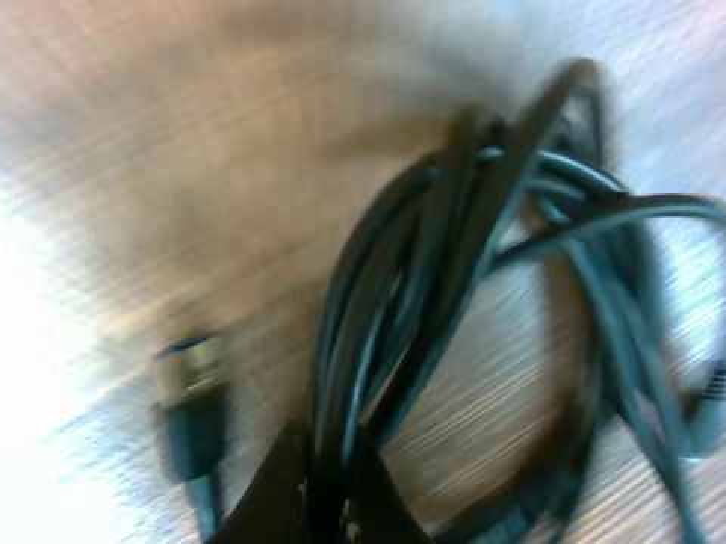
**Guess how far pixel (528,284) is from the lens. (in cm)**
14.1 cm

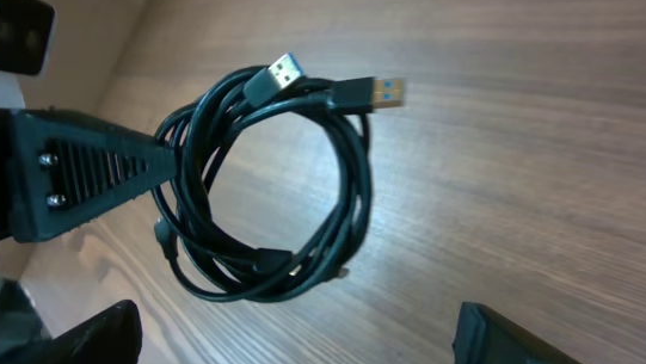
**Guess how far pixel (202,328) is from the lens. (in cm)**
47.9 cm

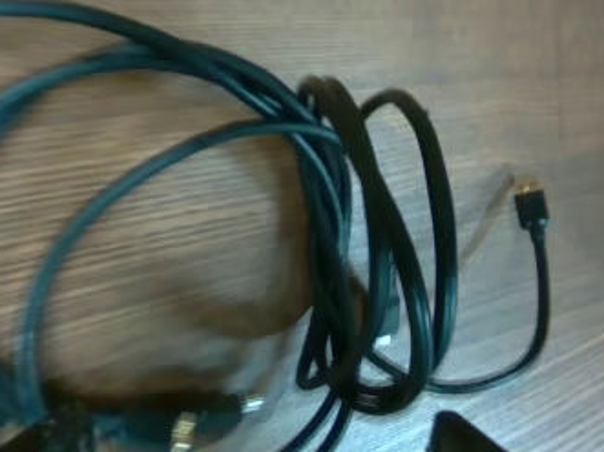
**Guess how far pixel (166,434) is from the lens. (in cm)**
22.3 cm

